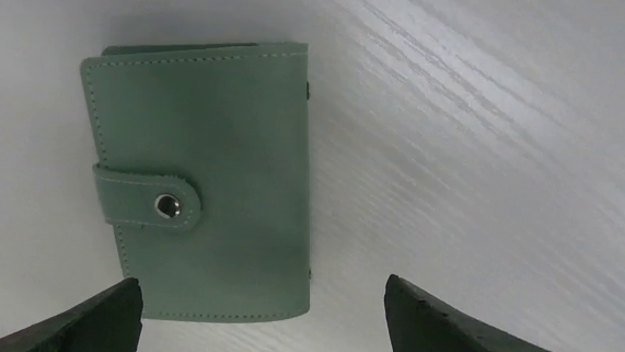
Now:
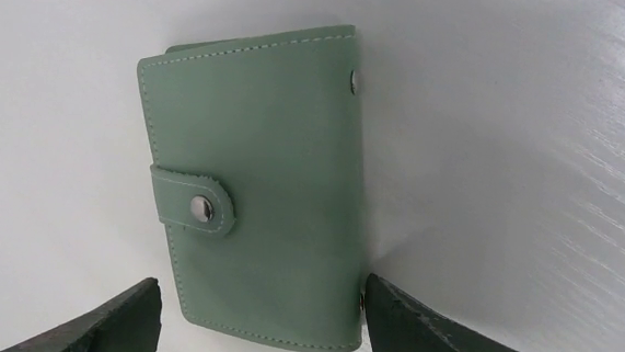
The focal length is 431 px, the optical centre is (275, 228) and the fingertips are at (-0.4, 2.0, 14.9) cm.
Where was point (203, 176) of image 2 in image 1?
[167, 175]
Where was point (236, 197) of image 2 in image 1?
[203, 194]
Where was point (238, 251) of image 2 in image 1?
[202, 244]
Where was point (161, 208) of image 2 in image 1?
[109, 209]
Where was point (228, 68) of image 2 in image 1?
[188, 75]
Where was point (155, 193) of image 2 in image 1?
[101, 194]
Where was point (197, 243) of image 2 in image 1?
[156, 240]
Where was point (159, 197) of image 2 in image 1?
[106, 198]
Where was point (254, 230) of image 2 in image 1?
[220, 223]
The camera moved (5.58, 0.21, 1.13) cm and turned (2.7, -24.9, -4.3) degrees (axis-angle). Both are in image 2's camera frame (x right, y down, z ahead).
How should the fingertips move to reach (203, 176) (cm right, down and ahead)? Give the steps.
Same point in image 1: (167, 175)
Lens distortion: small
Without the rotation = (167, 175) rotated by (-2.7, 24.9, 4.3) degrees = (361, 196)
Parallax in x = 361 - 203 = 158 px
Pixels from centre = 361 - 275 = 86 px
Depth = (focal length * move right - pixels from centre * move ahead) / parallax = (431 * 5.58 - 86 * 1.13) / 158 = (2404.98 - 97.18) / 158 = 2307.8 / 158 = 14.6 cm
Right of the camera = (x - centre x) * depth / focal length = (203 - 275) * 14.6 / 431 = -2.4 cm
Down from the camera = (y - centre y) * depth / focal length = (176 - 228) * 14.6 / 431 = -1.8 cm
Offset = (right, down, depth) - fingertips = (-2.4, -1.8, 14.6) - (-0.4, 2.0, 14.9) = (-2.0, -3.8, -0.3) cm
Between the fingers? no
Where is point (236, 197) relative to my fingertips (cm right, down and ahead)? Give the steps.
Same point in image 1: (203, 194)
Lens distortion: small
Without the rotation = (203, 194) rotated by (-2.7, 24.9, 4.3) degrees = (396, 216)
Parallax in x = 396 - 236 = 160 px
Pixels from centre = 396 - 275 = 121 px
Depth = (focal length * move right - pixels from centre * move ahead) / parallax = (431 * 5.58 - 121 * 1.13) / 160 = (2404.98 - 136.73) / 160 = 2268.25 / 160 = 14.2 cm
Right of the camera = (x - centre x) * depth / focal length = (236 - 275) * 14.2 / 431 = -1.3 cm
Down from the camera = (y - centre y) * depth / focal length = (197 - 228) * 14.2 / 431 = -1.0 cm
Offset = (right, down, depth) - fingertips = (-1.3, -1.0, 14.2) - (-0.4, 2.0, 14.9) = (-0.9, -3.0, -0.7) cm
Between the fingers? no
